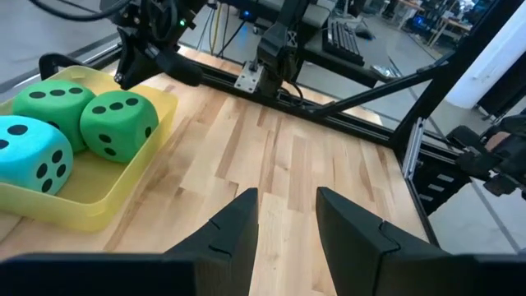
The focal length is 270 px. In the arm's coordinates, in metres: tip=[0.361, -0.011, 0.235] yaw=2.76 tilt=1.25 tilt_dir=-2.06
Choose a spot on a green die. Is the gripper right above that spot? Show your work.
Green die: pixel (119, 120)
Where the gripper would land: below the image
Error right in the image ≈ -0.163 m
Error up in the image ≈ 0.222 m
Image right, in the arm's axes = (cos(yaw), sin(yaw)) = (cos(2.76), sin(2.76)) = (-0.928, 0.372)
Image up, in the arm's axes = (-sin(yaw), cos(yaw)) = (-0.372, -0.928)
Move = error right × image right + error up × image up = -0.163 × (-0.928, 0.372) + 0.222 × (-0.372, -0.928) = (0.069, -0.267) m
New position = tip + move = (0.361, -0.011) + (0.069, -0.267) = (0.430, -0.278) m
Distance to move = √(0.069² + (-0.267)²) = 0.276 m
Lined up (within 0.02 m)? 0.276 ≥ 0.02, so no
